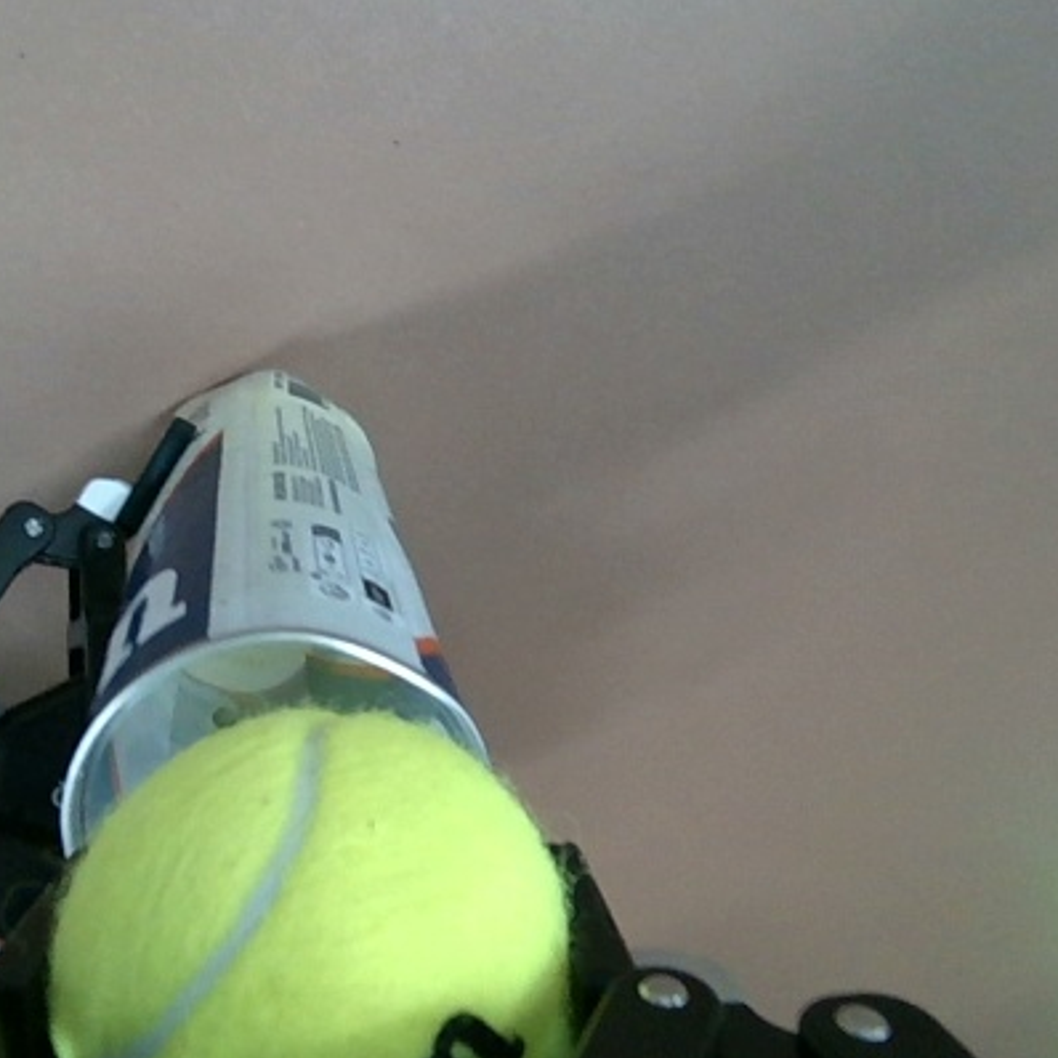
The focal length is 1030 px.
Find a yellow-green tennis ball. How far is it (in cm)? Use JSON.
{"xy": [315, 937], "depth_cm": 10.9}
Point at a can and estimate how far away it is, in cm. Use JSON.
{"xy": [272, 596], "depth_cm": 17.8}
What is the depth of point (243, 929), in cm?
11.0
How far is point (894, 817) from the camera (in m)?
0.47
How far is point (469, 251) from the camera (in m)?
0.35
